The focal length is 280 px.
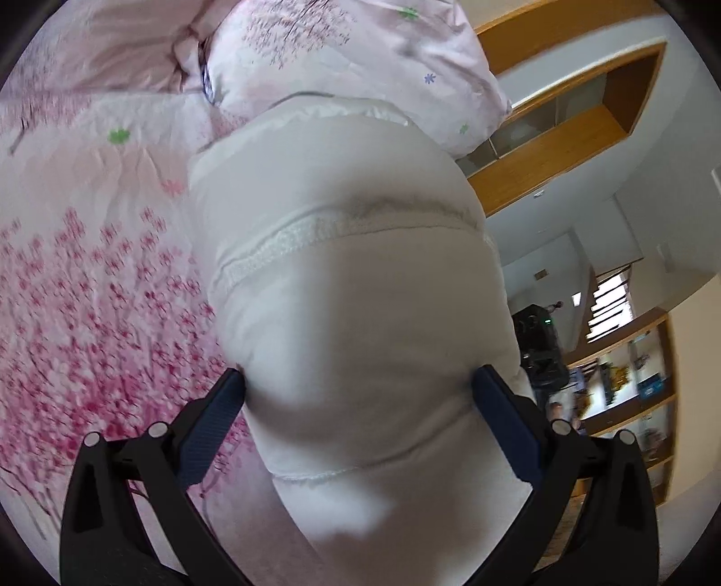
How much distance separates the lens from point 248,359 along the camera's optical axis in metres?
0.106

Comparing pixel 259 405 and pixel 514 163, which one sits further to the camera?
pixel 514 163

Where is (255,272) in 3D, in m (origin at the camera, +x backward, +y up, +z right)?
(-0.107, 0.009, -0.042)

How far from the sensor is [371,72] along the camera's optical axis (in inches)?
10.52

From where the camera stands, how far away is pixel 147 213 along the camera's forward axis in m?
0.150

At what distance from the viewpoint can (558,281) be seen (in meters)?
3.909

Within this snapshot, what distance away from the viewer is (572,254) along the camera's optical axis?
3698 millimetres

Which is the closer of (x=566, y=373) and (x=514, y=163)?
(x=566, y=373)

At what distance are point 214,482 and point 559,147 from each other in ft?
6.990

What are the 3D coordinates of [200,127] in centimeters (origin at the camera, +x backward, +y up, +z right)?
(-21.3, 17.3, -16.4)

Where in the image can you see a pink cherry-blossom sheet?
(90, 293)

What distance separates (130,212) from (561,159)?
81.42 inches

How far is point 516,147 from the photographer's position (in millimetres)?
1417

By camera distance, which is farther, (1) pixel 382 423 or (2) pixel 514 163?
(2) pixel 514 163

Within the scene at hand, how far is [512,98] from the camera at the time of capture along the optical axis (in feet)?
1.833

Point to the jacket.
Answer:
(356, 289)

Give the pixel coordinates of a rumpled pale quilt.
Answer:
(316, 50)

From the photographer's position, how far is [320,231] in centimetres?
10.5

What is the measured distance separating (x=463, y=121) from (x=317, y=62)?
27.0cm

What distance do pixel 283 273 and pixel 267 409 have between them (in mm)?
55
